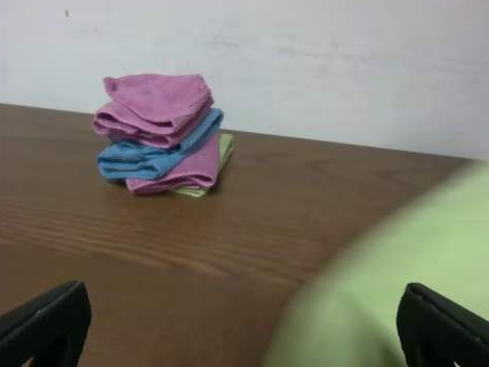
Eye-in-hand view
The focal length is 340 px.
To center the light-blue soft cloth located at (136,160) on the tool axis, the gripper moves 125 mm left and 85 mm down.
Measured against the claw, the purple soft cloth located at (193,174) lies left.
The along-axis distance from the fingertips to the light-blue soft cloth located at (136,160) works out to 304 mm.
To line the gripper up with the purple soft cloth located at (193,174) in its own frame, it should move 57 mm left and 101 mm down.
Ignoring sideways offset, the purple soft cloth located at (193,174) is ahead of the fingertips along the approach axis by 299 mm.
